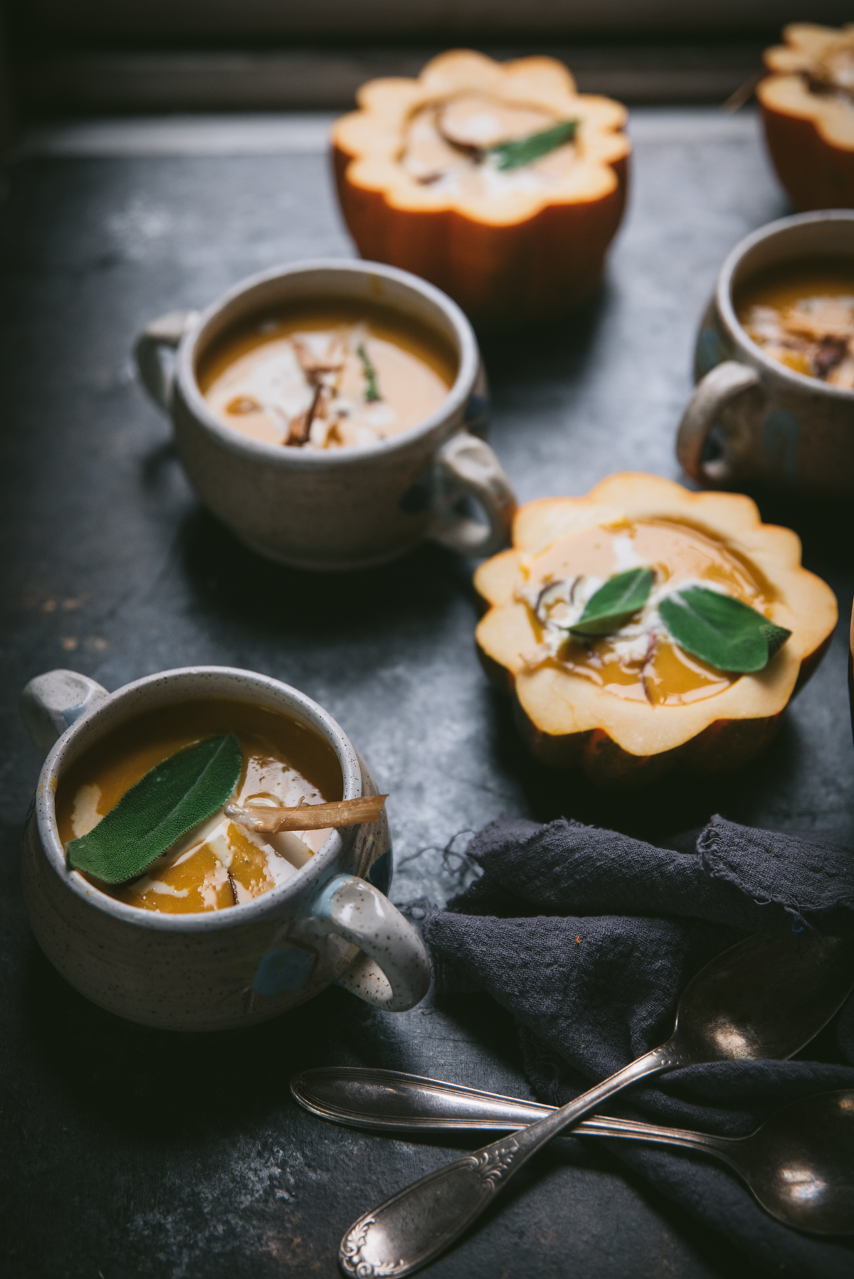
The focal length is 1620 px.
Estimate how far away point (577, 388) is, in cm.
71.1
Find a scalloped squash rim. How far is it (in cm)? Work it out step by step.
Pixel: (639, 718)
Endpoints: (477, 626), (834, 600)
Apparent size = √((834 − 477)² + (626 − 600)²) = 358 px
Physical size ≈ 12.5 cm
Depth = focal length × physical size ÷ apparent size = 1620 × 12.5 ÷ 358 = 56.6 cm
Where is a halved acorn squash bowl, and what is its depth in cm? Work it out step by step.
Pixel: (650, 629)
Endpoints: (477, 627), (831, 629)
Apparent size = √((831 − 477)² + (629 − 627)²) = 354 px
Physical size ≈ 12.2 cm
Depth = focal length × physical size ÷ apparent size = 1620 × 12.2 ÷ 354 = 55.8 cm
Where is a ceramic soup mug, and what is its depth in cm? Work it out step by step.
Pixel: (228, 939)
Endpoints: (20, 708), (405, 1008)
Apparent size = √((405 − 20)² + (1008 − 708)²) = 488 px
Physical size ≈ 14.3 cm
Depth = focal length × physical size ÷ apparent size = 1620 × 14.3 ÷ 488 = 47.5 cm
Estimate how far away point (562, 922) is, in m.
0.52
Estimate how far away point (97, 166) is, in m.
0.81
